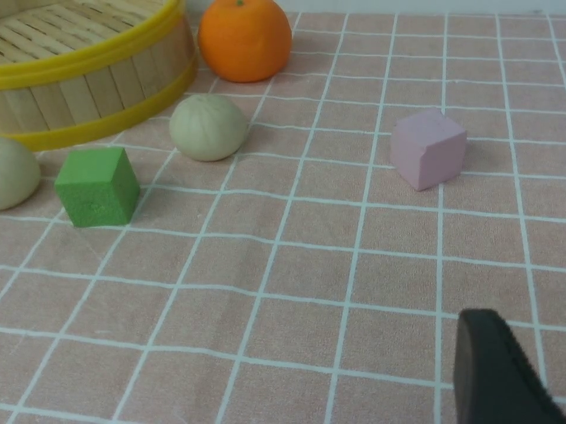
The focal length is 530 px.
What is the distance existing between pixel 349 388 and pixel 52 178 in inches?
10.35

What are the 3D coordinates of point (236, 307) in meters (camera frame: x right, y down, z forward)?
(-0.025, 0.052, 0.293)

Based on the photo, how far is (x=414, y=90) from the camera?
437mm

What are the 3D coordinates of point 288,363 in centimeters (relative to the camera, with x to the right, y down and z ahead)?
(0.3, 7.5, 26.4)

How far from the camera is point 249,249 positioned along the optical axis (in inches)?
12.72

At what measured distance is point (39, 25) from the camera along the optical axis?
0.491m

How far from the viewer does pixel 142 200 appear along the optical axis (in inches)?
14.33

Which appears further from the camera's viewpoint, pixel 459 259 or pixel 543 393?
pixel 459 259

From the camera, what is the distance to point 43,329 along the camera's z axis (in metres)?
0.294

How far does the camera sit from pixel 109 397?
26.1 centimetres

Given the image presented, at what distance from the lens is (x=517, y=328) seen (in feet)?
0.872

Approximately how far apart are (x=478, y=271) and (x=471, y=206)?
0.054 metres

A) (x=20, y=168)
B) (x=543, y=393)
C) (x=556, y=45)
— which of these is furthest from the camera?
(x=556, y=45)

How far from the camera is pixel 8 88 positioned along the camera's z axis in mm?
381

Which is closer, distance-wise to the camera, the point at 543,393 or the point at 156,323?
the point at 543,393

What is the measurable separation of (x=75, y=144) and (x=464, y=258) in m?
0.298

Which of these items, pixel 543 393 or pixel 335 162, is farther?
pixel 335 162

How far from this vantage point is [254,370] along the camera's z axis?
263 mm

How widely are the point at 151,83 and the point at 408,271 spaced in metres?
0.255

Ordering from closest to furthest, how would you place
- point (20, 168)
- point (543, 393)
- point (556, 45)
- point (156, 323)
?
point (543, 393) < point (156, 323) < point (20, 168) < point (556, 45)

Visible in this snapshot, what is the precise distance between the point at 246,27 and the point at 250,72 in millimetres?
37

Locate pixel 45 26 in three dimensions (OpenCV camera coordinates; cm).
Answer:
(-20.8, -16.3, 48.6)

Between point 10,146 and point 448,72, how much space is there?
0.342 metres
